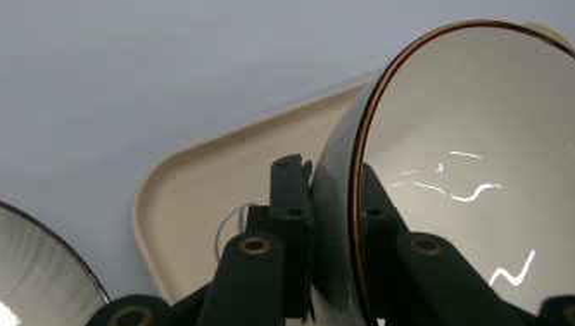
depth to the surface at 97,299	12.9 centimetres
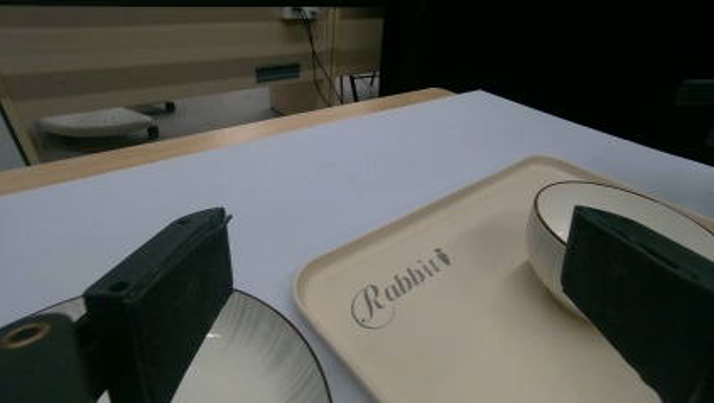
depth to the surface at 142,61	118.5 centimetres
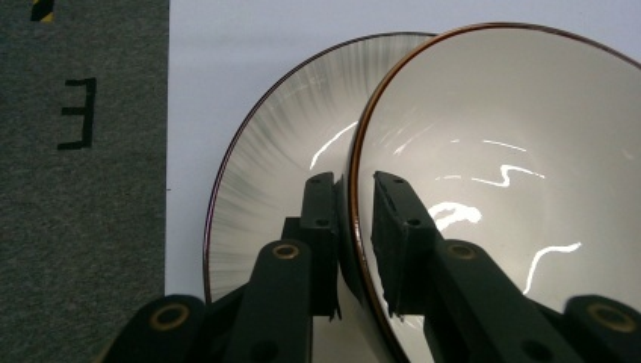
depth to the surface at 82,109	83.0 centimetres
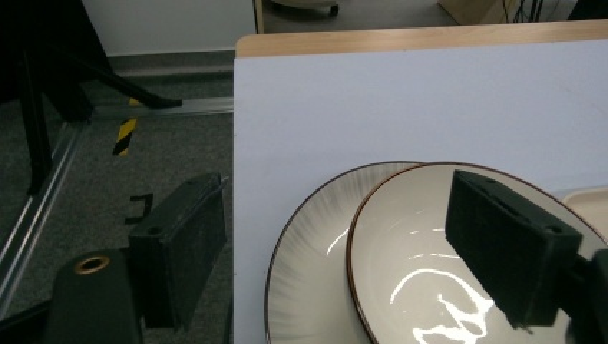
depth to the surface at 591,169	25.8 centimetres
